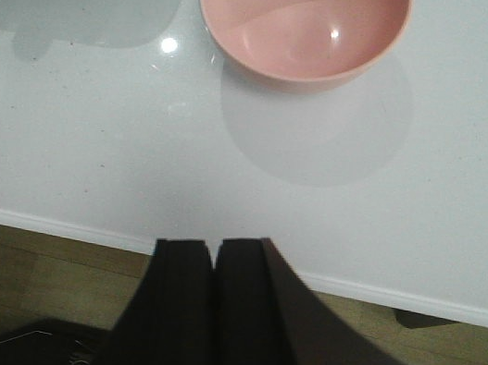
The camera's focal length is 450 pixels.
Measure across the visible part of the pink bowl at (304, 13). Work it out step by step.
True size ≈ 12.6 cm
Edges: (203, 15), (408, 15)
Size in pixels = 408 - 203 = 205 px
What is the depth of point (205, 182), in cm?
31.5
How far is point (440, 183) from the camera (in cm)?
30.4
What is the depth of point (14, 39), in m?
0.364
